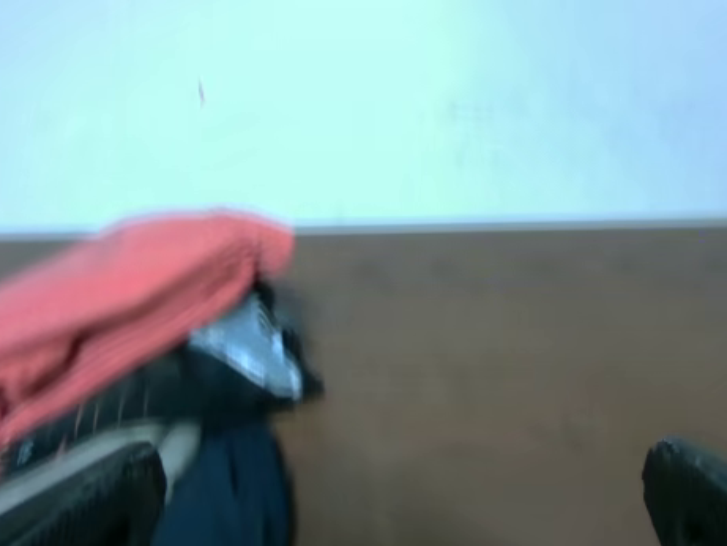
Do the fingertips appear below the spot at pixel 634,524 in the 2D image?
No

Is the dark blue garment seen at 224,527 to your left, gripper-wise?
Yes

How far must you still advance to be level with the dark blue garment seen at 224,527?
Roughly 11.0 cm

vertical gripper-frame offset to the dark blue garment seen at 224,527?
15.7 cm down

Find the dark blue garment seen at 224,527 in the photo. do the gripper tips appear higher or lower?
Higher

